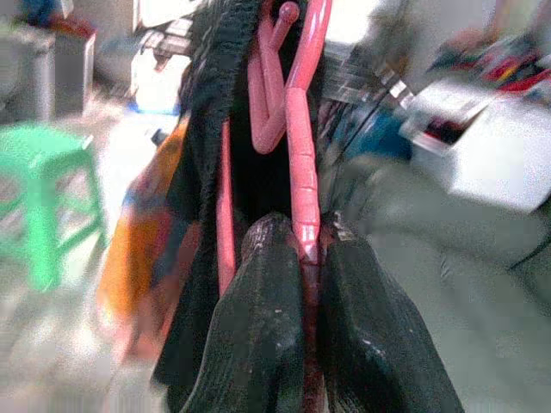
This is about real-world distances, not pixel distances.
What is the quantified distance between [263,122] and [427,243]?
37.03 inches

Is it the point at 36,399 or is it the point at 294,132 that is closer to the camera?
the point at 294,132

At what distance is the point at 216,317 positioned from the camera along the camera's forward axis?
65mm

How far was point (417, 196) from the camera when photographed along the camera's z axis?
38.69 inches

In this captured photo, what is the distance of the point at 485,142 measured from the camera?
94.9 cm

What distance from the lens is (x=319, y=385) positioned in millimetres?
71

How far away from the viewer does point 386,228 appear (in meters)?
0.97

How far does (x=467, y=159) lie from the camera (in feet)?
3.20

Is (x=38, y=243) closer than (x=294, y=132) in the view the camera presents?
No

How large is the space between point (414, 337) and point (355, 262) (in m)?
0.02

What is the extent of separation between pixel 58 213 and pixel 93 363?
438mm

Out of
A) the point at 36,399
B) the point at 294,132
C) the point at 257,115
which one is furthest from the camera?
the point at 36,399

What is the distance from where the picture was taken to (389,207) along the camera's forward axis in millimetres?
962

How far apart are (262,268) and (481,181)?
1120 millimetres

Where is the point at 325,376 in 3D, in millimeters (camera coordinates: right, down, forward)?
(10, 34, 67)

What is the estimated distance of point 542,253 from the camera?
0.97 m

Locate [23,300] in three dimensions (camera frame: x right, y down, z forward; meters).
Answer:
(-0.766, 0.303, 1.049)

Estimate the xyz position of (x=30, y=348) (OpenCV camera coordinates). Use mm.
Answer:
(-660, 397, 930)

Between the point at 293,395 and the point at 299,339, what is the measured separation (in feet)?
0.03

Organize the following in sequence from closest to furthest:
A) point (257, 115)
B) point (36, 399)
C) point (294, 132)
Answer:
point (294, 132), point (257, 115), point (36, 399)

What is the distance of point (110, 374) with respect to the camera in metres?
0.91

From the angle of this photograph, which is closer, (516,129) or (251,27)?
(251,27)

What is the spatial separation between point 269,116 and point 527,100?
1.08m
